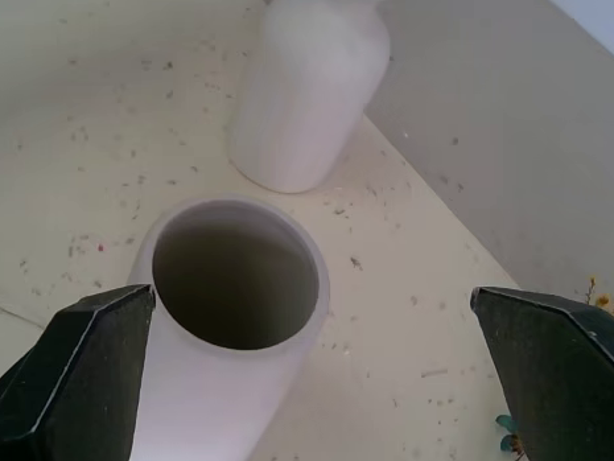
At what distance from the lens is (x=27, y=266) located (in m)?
0.265

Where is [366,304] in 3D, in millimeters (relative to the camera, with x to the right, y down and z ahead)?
(37, 47, 334)

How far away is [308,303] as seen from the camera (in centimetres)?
16.7

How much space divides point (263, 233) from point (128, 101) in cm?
22.9

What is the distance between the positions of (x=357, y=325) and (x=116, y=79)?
23.6 cm

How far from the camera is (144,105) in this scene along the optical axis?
36.1 centimetres

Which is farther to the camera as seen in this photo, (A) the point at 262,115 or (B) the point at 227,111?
(B) the point at 227,111

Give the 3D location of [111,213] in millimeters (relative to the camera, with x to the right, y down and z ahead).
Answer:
(-115, -10, 302)

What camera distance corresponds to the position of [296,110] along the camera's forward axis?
302mm

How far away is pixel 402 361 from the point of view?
0.319 meters

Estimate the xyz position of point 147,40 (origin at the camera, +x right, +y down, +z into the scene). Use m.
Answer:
(-0.123, -0.146, 0.400)

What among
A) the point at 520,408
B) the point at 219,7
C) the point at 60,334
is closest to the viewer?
the point at 60,334

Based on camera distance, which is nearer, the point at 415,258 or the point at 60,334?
the point at 60,334

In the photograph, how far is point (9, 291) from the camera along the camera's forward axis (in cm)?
25.5

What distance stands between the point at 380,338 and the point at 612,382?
0.258 meters

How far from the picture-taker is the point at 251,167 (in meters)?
0.347

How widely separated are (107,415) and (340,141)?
276 millimetres

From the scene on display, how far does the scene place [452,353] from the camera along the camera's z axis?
1.104ft

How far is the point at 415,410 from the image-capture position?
30.3 cm

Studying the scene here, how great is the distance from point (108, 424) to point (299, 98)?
9.64 inches

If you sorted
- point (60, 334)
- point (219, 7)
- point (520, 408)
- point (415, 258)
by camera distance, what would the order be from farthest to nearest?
point (219, 7) → point (415, 258) → point (520, 408) → point (60, 334)

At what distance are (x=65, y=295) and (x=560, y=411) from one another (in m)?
0.247

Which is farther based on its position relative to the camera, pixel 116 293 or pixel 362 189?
pixel 362 189
